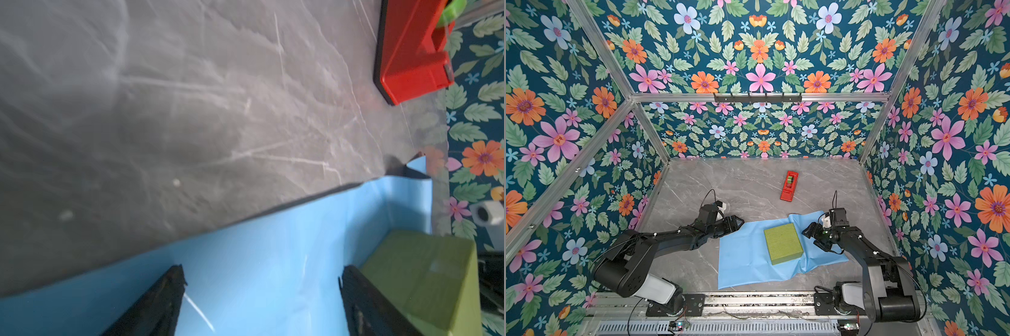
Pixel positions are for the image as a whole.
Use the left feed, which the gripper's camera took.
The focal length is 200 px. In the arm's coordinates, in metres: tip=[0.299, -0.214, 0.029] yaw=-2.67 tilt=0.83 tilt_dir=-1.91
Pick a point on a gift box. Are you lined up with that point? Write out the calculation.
Gift box: pixel (426, 277)
Going straight down, the gripper lands at: (237, 261)
Error right in the image ≈ 0.139 m
Error up in the image ≈ -0.029 m
Image right, in the arm's axes = (cos(yaw), sin(yaw)) = (cos(-2.67), sin(-2.67)) = (-0.891, -0.454)
Image up, in the arm's axes = (-sin(yaw), cos(yaw)) = (0.454, -0.891)
Move = error right × image right + error up × image up = 0.139 × (-0.891, -0.454) + (-0.029) × (0.454, -0.891) = (-0.137, -0.037) m
New position = tip + move = (0.299, -0.214) + (-0.137, -0.037) = (0.162, -0.251) m
Length of the move = √((-0.137)² + (-0.037)²) = 0.142 m
Lined up (within 0.02 m)? 0.142 ≥ 0.02, so no
